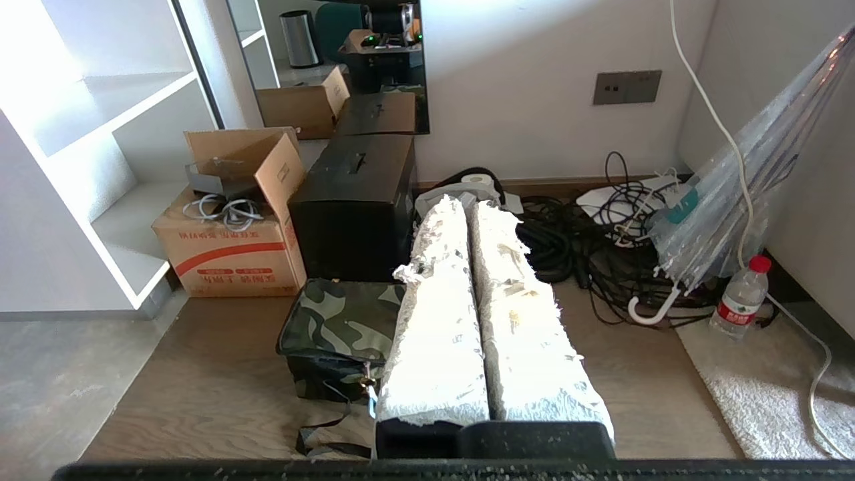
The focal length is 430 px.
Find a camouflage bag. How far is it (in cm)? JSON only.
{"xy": [336, 335], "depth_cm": 79.4}
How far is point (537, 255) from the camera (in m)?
1.148
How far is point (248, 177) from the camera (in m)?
1.150
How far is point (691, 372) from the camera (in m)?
0.881
